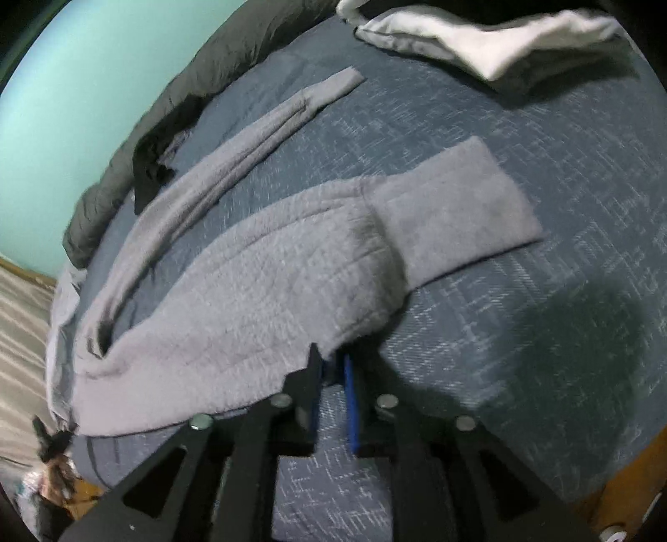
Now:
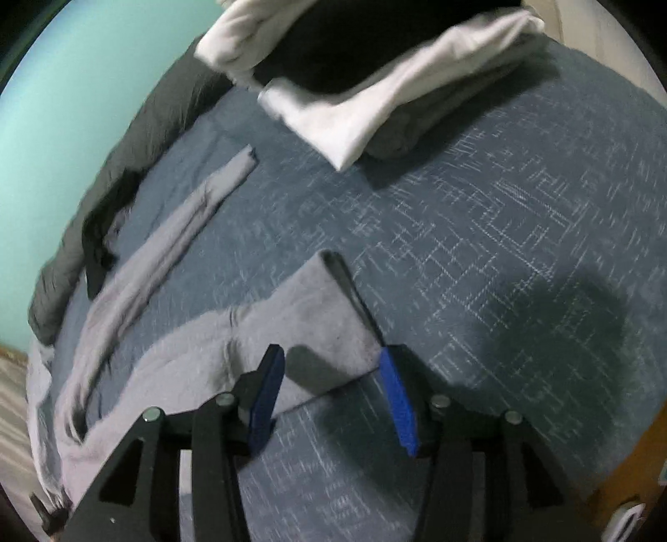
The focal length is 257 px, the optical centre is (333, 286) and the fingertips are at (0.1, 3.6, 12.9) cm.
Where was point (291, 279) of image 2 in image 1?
[445, 154]
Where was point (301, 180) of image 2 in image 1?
[423, 93]
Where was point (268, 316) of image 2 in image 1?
[416, 181]
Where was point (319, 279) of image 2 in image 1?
[479, 153]
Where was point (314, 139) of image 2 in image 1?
[465, 51]
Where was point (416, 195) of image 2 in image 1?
[543, 120]
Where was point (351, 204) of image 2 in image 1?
[485, 114]
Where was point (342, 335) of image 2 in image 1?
[503, 200]
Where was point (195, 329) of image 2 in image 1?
[303, 200]
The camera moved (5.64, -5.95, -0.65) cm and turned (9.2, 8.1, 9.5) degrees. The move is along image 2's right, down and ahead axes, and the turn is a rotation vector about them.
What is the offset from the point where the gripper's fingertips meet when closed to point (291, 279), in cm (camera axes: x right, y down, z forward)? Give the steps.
Match in image 1: (445, 154)
Lens distortion: too large to triangulate
Estimated depth ≈ 15.5 cm
Right of the camera = (x - centre x) · depth / focal length = (291 - 333) · 15.5 / 257 = -2.5 cm
Down from the camera = (y - centre y) · depth / focal length = (279 - 286) · 15.5 / 257 = -0.4 cm
From the fingertips = (right, down, depth) - fingertips = (-2.5, -0.4, 15.5) - (0.1, 3.6, 12.9) = (-2.6, -4.0, 2.6) cm
Would the fingertips close on that exact spot? no
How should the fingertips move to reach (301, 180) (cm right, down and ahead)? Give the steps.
Match in image 1: (423, 93)
Lens distortion: too large to triangulate
Estimated depth ≈ 21.5 cm
Right of the camera ≈ -2.9 cm
Down from the camera ≈ -9.5 cm
From the fingertips = (right, down, depth) - fingertips = (-2.9, -9.5, 21.5) - (0.1, 3.6, 12.9) = (-3.0, -13.1, 8.6) cm
Would the fingertips close on that exact spot? no
